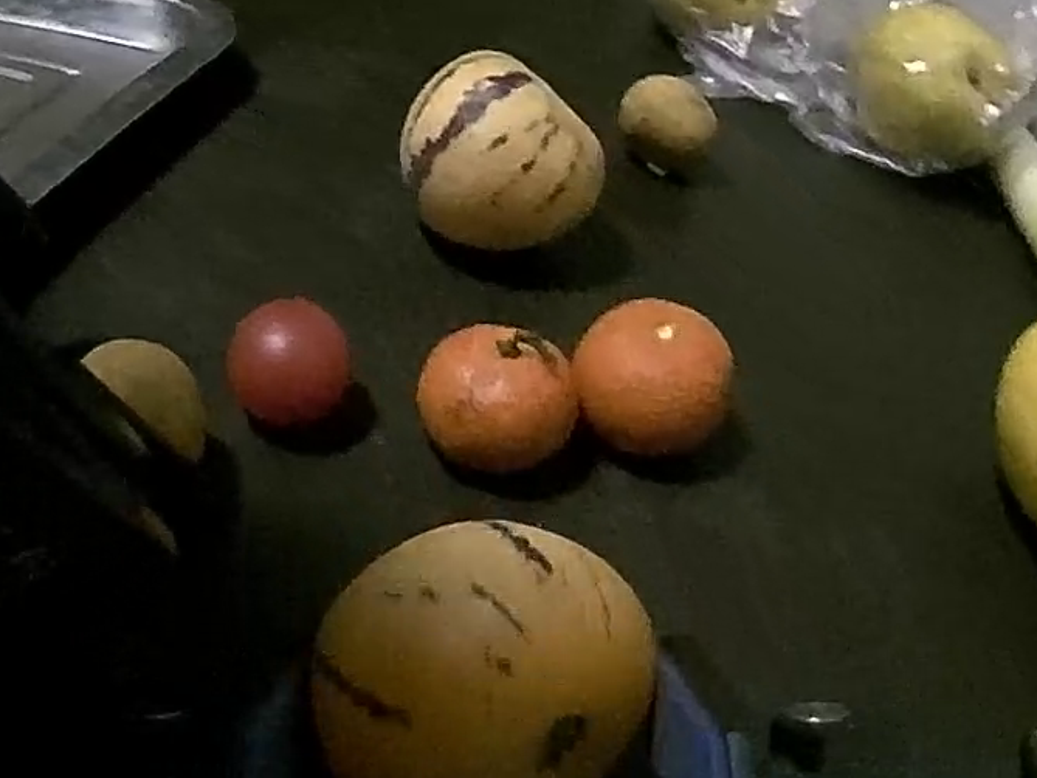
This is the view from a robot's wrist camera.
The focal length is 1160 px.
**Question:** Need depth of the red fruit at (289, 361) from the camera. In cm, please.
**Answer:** 21.3 cm

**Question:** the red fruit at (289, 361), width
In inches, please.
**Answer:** 0.9 in

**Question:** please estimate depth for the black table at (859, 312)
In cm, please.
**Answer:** 29.2 cm

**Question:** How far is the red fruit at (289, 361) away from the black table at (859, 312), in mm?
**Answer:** 156 mm

